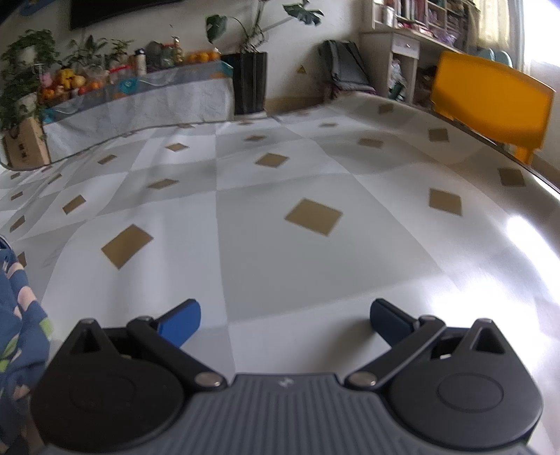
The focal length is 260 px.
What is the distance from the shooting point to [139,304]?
156 millimetres

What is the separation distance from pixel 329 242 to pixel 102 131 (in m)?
1.604

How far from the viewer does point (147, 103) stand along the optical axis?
118.1 cm

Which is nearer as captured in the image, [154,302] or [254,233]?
[154,302]

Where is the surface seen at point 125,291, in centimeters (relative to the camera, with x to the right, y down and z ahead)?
(-11.8, 3.7, 16.4)

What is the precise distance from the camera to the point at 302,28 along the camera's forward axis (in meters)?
1.392

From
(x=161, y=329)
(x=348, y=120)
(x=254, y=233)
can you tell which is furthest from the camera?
(x=348, y=120)

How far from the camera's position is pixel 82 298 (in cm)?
15.5

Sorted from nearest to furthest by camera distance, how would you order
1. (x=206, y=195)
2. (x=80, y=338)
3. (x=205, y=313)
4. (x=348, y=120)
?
(x=80, y=338), (x=205, y=313), (x=206, y=195), (x=348, y=120)

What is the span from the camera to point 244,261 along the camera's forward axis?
0.633 feet

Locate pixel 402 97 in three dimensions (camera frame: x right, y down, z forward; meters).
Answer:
(0.866, -1.070, 1.583)

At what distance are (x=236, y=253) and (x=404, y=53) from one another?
192.0 centimetres

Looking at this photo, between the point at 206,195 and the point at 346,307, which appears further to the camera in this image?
the point at 206,195

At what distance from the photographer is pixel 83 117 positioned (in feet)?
3.467

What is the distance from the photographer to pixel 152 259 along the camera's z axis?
0.624 ft

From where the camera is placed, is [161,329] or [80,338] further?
[161,329]

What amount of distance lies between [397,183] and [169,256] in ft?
0.905

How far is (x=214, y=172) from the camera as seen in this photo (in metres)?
0.378

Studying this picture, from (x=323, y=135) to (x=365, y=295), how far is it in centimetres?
40.4

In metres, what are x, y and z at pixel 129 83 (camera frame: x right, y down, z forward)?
(-0.885, -0.892, 1.076)

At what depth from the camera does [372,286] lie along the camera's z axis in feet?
0.576

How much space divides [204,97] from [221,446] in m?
1.581

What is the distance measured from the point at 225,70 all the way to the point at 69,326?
59.31 inches
